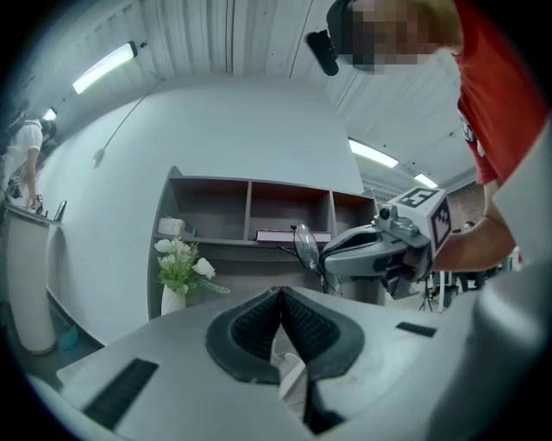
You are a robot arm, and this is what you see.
less depth (the point at (304, 150) vs the point at (216, 183)) ... point at (216, 183)
less depth (the point at (361, 129) vs the point at (374, 169)) ... point at (361, 129)
less depth (the point at (374, 321) vs the point at (347, 123)) ... point at (374, 321)
the point at (253, 244) camera range (centimetres) ... 37.9
